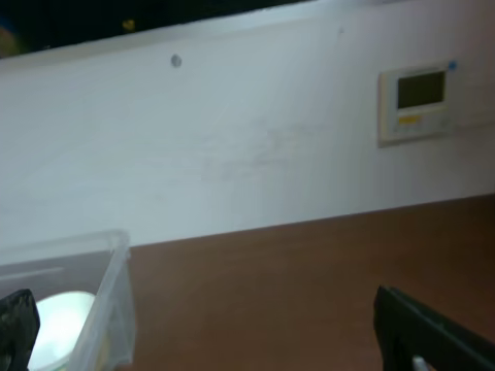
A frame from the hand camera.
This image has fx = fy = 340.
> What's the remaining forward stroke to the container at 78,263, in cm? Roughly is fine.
28 centimetres from the fingertips.
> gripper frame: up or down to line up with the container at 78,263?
In the gripper's frame, the vertical direction toward the container at 78,263 is down.
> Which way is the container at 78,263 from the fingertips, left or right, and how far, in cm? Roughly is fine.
For the container at 78,263: 16 centimetres to the left.
